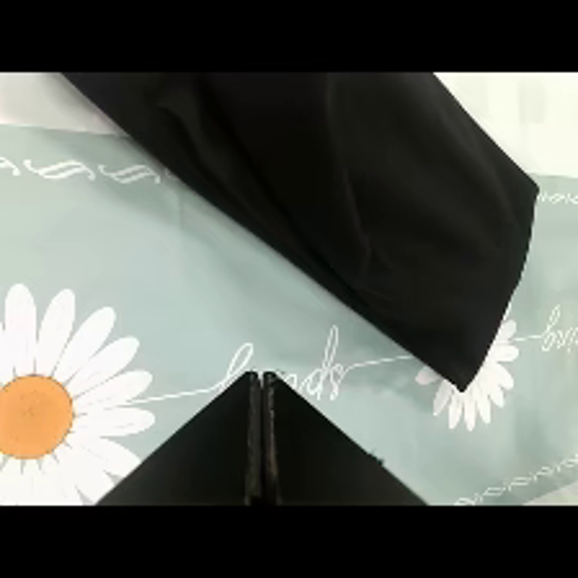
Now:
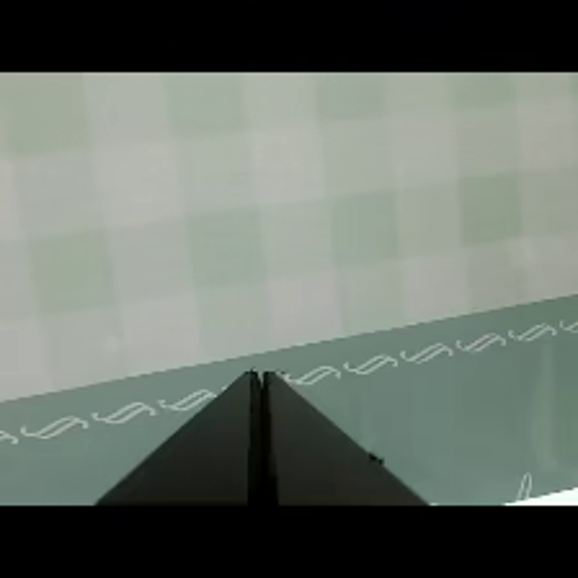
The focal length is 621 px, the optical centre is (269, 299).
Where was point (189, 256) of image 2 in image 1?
out of view
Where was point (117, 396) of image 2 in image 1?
out of view
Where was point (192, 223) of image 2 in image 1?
out of view
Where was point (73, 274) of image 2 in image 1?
out of view
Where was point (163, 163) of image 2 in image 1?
out of view
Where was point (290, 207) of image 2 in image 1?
out of view
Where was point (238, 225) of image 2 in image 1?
out of view
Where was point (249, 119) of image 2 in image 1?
out of view
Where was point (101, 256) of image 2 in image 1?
out of view
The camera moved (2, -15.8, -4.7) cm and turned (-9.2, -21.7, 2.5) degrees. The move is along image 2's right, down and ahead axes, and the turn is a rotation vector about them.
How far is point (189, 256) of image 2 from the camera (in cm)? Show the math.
In image 1: out of view, so can't triangulate
Depth by eye: about 32.8 cm
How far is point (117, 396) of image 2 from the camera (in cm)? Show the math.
In image 1: out of view, so can't triangulate
Depth by eye: about 32.9 cm
